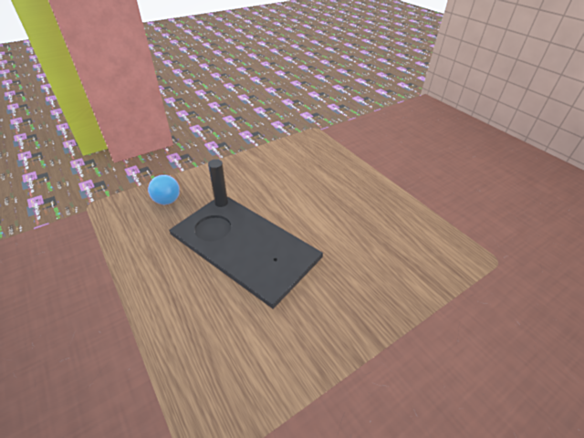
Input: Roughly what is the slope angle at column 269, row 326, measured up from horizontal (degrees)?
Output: 0°
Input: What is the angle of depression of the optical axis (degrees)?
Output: 44°
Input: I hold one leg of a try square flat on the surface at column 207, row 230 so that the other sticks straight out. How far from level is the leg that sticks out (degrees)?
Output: 90°
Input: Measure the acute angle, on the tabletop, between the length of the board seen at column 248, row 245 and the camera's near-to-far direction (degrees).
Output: 53°
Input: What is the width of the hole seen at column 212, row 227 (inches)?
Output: 1.9in
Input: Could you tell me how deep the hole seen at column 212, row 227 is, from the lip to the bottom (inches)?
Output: 0.2in
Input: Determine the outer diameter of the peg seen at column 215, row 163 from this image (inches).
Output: 0.8in
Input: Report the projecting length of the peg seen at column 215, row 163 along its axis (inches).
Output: 2.7in
